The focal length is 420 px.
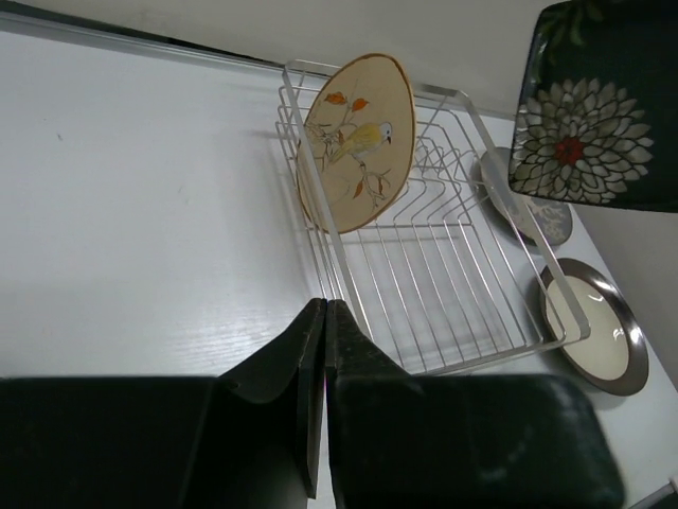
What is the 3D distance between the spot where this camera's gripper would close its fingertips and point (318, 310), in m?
0.021

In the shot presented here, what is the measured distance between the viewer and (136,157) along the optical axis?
46.4 cm

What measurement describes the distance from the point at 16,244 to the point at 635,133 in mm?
568

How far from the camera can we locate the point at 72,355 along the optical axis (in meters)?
0.351

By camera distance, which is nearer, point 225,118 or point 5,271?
point 5,271

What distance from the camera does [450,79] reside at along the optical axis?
0.811 meters

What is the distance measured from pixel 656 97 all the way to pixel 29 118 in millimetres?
609

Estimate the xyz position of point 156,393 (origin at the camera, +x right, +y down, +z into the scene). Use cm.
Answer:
(-1.5, 1.1, 3.3)

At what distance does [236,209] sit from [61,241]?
0.585 ft

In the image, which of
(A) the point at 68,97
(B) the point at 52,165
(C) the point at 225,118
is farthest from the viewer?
(C) the point at 225,118

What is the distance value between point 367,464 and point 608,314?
79.4 centimetres

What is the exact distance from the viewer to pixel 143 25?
56.1cm

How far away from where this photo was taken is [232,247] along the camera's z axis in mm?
464

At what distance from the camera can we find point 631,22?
36.6 cm

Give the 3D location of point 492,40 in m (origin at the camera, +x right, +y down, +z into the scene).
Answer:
(0.274, -0.401, 0.751)

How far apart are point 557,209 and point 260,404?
33.63 inches

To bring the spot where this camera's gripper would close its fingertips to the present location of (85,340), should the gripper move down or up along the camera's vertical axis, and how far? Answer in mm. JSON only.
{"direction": "down", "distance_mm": 54}

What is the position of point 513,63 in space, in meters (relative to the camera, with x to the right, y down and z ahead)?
(0.340, -0.392, 0.816)

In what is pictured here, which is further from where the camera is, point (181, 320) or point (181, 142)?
point (181, 142)

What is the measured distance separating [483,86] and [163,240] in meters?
0.722

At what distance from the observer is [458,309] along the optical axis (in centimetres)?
56.8

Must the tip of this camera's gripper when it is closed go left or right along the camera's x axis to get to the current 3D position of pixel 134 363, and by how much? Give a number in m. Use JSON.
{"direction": "left", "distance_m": 0.180}

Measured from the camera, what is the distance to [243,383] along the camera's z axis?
7.5 cm

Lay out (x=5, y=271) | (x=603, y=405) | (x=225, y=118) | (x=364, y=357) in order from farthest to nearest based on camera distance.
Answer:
1. (x=603, y=405)
2. (x=225, y=118)
3. (x=5, y=271)
4. (x=364, y=357)

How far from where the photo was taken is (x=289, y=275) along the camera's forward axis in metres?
0.479

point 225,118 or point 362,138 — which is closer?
point 362,138

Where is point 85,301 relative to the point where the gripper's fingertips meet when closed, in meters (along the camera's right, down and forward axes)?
(-0.228, 0.021, 0.224)
